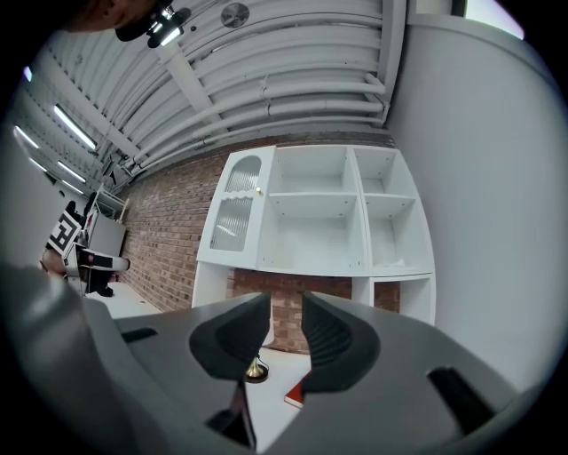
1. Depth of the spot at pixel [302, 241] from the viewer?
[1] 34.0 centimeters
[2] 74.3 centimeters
2
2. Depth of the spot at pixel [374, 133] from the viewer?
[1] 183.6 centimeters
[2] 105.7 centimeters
2
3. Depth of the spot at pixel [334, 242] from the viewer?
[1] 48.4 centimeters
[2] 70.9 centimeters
2
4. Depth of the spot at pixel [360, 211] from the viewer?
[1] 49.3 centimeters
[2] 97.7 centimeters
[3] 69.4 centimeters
1
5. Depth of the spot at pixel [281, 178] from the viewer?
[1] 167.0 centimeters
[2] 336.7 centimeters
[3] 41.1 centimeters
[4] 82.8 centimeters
4
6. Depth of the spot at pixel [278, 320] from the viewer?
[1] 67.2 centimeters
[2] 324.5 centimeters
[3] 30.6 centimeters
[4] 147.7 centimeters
1
